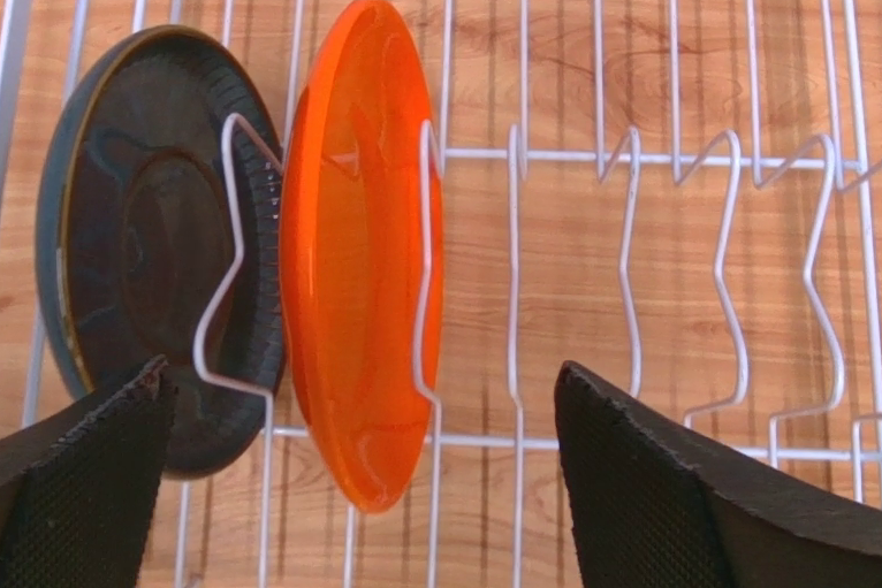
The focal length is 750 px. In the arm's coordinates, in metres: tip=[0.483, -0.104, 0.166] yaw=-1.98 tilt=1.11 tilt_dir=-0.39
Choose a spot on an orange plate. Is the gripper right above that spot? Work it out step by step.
Orange plate: pixel (352, 198)
Going straight down, the gripper lands at: (366, 397)
Offset right in the picture ≈ -0.004 m
Offset up in the picture ≈ 0.049 m
Picture right, in the arm's axes = (cos(yaw), sin(yaw)) = (cos(-1.98), sin(-1.98)) = (-0.398, -0.917)
Picture up, in the arm's axes = (-sin(yaw), cos(yaw)) = (0.917, -0.398)
Move = offset right × picture right + offset up × picture up = -0.004 × (-0.398, -0.917) + 0.049 × (0.917, -0.398) = (0.047, -0.016) m
New position = tip + move = (0.483, -0.104) + (0.047, -0.016) = (0.530, -0.120) m
Length of the move = √(0.047² + (-0.016)²) = 0.050 m
Lined up (within 0.02 m)? 0.050 ≥ 0.02, so no
